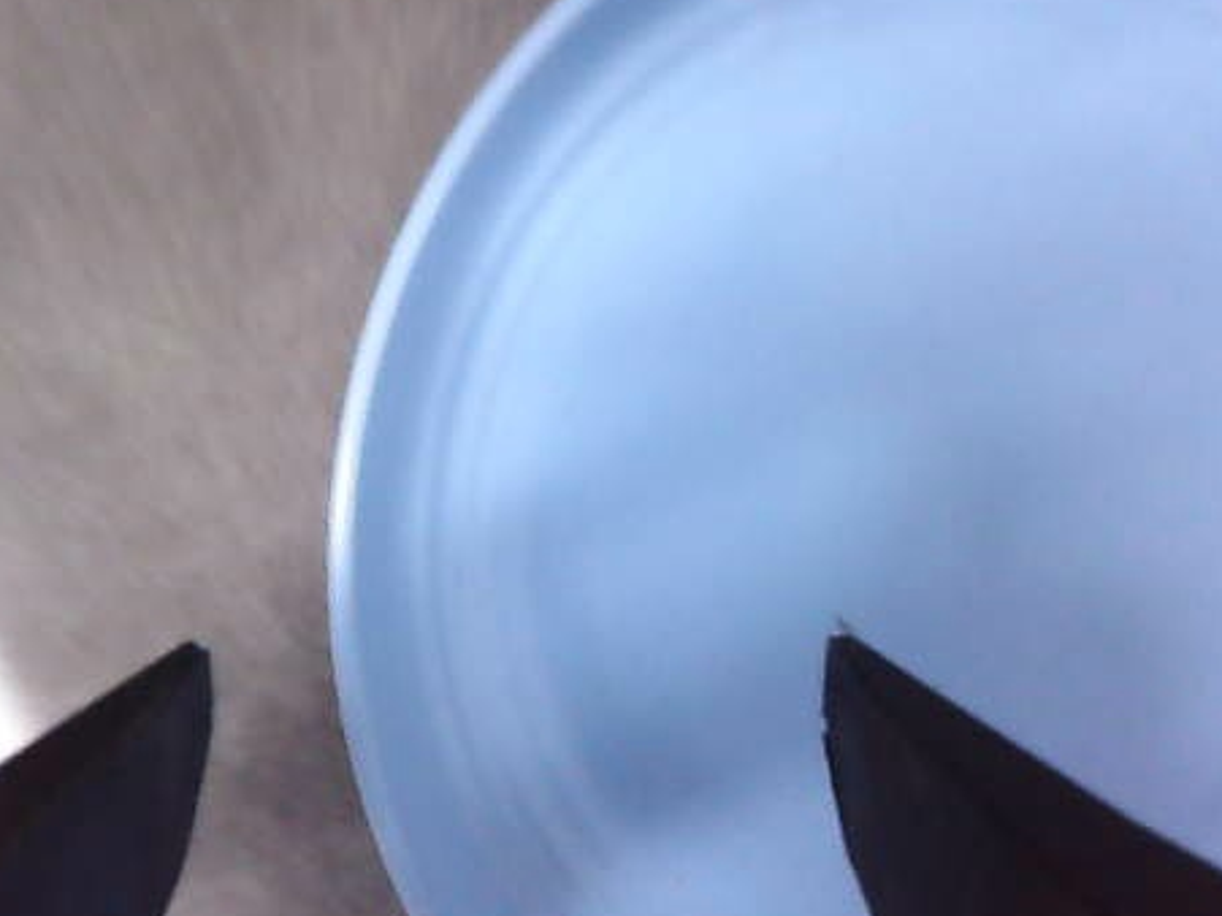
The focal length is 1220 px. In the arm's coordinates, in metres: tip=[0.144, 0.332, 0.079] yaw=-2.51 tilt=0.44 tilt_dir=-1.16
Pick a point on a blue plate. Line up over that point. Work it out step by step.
Blue plate: pixel (884, 264)
Spot straight below the gripper: (492, 628)
Offset right in the image ~ 0.055 m
Offset up in the image ~ 0.051 m
Image right, in the arm's axes = (cos(yaw), sin(yaw)) = (cos(-2.51), sin(-2.51)) = (-0.807, -0.590)
Image up, in the arm's axes = (-sin(yaw), cos(yaw)) = (0.590, -0.807)
Move = offset right * image right + offset up * image up = 0.055 * (-0.807, -0.590) + 0.051 * (0.590, -0.807) = (-0.014, -0.074) m
Goal = tip + move = (0.144, 0.332) + (-0.014, -0.074) = (0.130, 0.258) m
Distance to move = sqrt((-0.014)**2 + (-0.074)**2) = 0.075 m
Lined up to begin with (within 0.02 m)? 0.075 >= 0.02, so no
